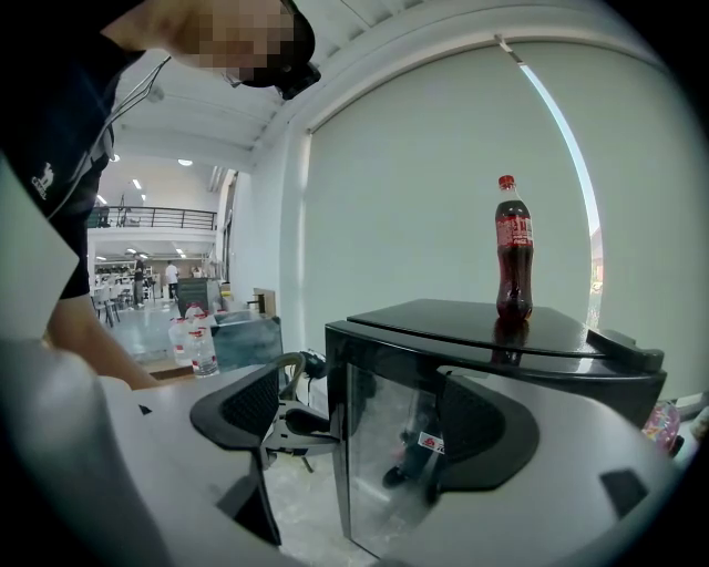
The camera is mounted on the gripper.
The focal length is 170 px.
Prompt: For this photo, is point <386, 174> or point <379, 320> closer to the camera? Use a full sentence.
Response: Looking at point <386, 174> and point <379, 320>, the camera sits closer to point <379, 320>.

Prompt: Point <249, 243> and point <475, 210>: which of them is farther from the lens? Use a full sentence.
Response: Looking at point <249, 243> and point <475, 210>, the one further back is point <249, 243>.

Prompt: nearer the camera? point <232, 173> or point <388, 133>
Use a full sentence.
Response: When point <232, 173> and point <388, 133> are compared by distance to the camera, the closer is point <388, 133>.

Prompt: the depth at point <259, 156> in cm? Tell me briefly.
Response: The camera is separated from point <259, 156> by 162.0 centimetres.

